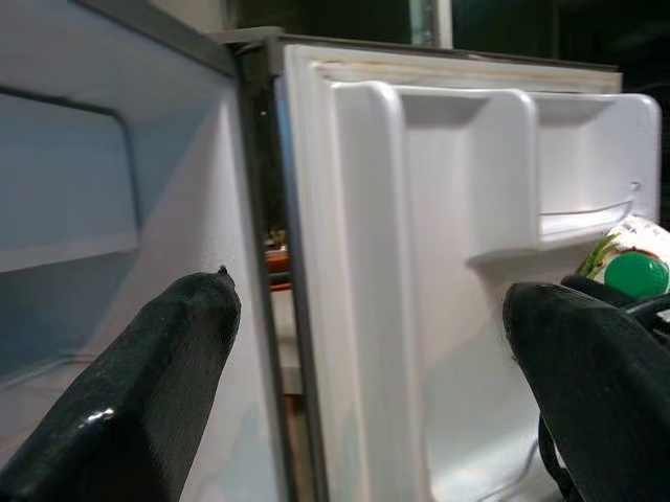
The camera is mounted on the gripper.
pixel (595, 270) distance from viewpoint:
256 millimetres.
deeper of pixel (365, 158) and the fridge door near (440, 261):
The fridge door near (440, 261).
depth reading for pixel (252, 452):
373 millimetres.
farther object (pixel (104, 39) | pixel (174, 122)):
Pixel (174, 122).
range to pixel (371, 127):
297 millimetres.
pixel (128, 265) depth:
370 millimetres.
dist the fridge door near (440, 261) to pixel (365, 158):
134 millimetres.
